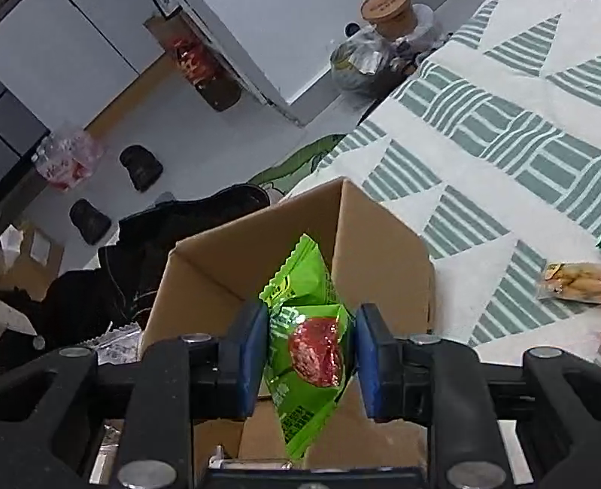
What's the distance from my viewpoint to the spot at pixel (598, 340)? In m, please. 0.262 meters.
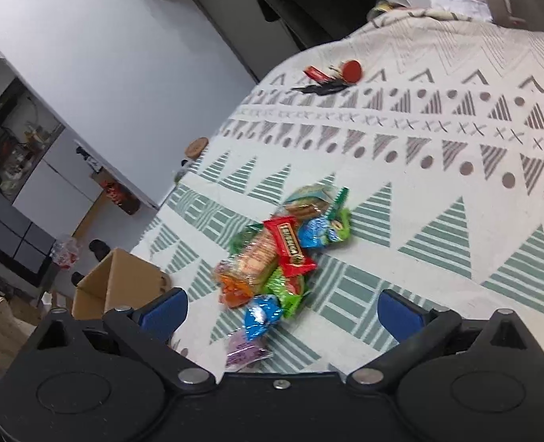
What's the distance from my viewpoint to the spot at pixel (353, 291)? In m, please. 0.254 meters.
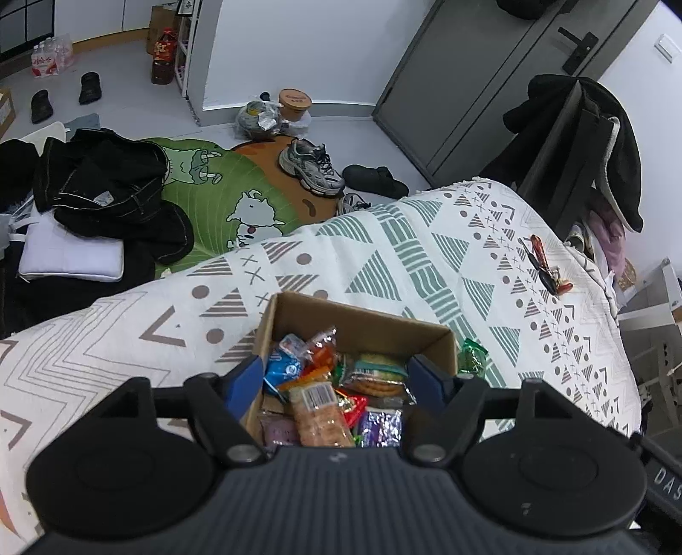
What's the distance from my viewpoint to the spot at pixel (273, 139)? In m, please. 1.137 meters.
